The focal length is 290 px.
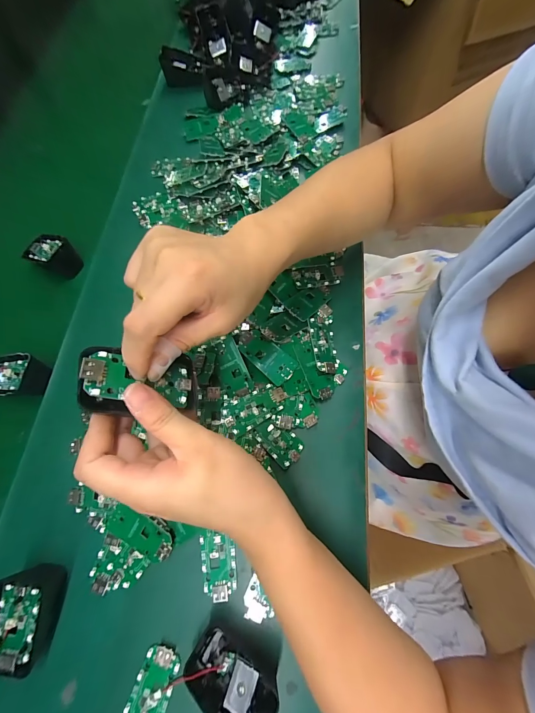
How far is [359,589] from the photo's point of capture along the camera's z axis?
0.20m

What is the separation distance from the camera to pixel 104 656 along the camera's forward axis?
24.7 cm

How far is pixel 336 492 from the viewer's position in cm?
28.0

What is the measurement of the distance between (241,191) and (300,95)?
0.801 feet

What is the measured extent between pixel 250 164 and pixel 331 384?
317 millimetres

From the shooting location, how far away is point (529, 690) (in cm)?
14.3

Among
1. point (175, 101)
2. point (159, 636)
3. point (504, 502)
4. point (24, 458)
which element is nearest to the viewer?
point (504, 502)

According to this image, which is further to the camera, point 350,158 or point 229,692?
point 350,158

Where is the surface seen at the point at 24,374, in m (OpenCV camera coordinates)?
(-0.255, 0.019, 0.307)

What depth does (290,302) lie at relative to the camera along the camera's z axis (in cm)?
32.9

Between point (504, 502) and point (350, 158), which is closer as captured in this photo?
point (504, 502)

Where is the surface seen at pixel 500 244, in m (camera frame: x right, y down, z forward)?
(0.144, -0.069, 0.181)

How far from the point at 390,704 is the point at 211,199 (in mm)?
489

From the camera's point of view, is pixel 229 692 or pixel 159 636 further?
pixel 159 636

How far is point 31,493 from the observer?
0.28 meters

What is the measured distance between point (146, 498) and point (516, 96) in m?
0.33

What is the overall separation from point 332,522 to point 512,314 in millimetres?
222

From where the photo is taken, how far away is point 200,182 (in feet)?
1.28

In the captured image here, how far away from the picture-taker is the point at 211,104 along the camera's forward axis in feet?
1.51

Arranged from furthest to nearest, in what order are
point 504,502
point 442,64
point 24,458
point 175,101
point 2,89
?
point 2,89
point 442,64
point 175,101
point 24,458
point 504,502

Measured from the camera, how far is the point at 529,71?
0.18m

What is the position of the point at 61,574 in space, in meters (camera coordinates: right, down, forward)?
(-0.185, 0.196, 0.262)

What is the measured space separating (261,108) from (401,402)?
49.6 centimetres
